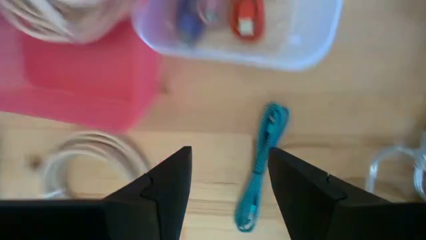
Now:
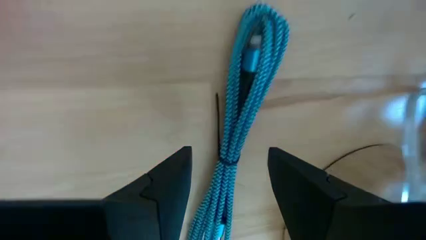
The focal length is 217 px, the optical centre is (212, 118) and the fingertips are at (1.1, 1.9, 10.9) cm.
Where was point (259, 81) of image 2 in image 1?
[274, 135]
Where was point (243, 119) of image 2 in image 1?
[265, 151]
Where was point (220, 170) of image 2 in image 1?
[252, 178]
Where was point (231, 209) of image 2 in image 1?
[259, 199]
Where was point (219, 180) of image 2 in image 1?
[252, 182]
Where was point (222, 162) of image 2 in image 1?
[254, 173]
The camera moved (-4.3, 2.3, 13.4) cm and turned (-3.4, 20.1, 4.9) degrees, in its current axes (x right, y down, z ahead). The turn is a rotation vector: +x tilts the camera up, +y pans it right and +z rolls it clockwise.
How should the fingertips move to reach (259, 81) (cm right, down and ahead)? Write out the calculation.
Same point in image 1: (274, 135)
Lens distortion: small
With the camera's turn undone = (274, 135) rotated by (3.4, -20.1, -4.9) degrees = (197, 120)
Shift in x = 197 - 259 = -62 px
Pixels from centre = 197 - 212 = -15 px
Depth = (focal length * move right - pixels from centre * move ahead) / shift = (217 * (-4.3) - (-15) * 13.4) / (-62) = (-933.1 - (-201)) / (-62) = -732.1 / (-62) = 11.8 cm
Right of the camera = (x - centre x) * depth / focal length = (259 - 212) * 11.8 / 217 = 2.6 cm
Down from the camera = (y - centre y) * depth / focal length = (81 - 118) * 11.8 / 217 = -2.0 cm
Offset = (right, down, depth) - fingertips = (2.6, -2.0, 11.8) - (1.1, 1.9, 10.9) = (1.5, -3.9, 0.9) cm
Between the fingers? no
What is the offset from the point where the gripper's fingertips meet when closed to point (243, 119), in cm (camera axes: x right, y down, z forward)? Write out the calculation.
Same point in image 1: (265, 151)
Lens distortion: small
With the camera's turn undone = (265, 151) rotated by (3.4, -20.1, -4.9) degrees = (190, 136)
Shift in x = 190 - 243 = -53 px
Pixels from centre = 190 - 212 = -22 px
Depth = (focal length * move right - pixels from centre * move ahead) / shift = (217 * (-4.3) - (-22) * 13.4) / (-53) = (-933.1 - (-294.8)) / (-53) = -638.3 / (-53) = 12.0 cm
Right of the camera = (x - centre x) * depth / focal length = (243 - 212) * 12.0 / 217 = 1.7 cm
Down from the camera = (y - centre y) * depth / focal length = (119 - 118) * 12.0 / 217 = 0.1 cm
Offset = (right, down, depth) - fingertips = (1.7, 0.1, 12.0) - (1.1, 1.9, 10.9) = (0.6, -1.8, 1.1) cm
Between the fingers? no
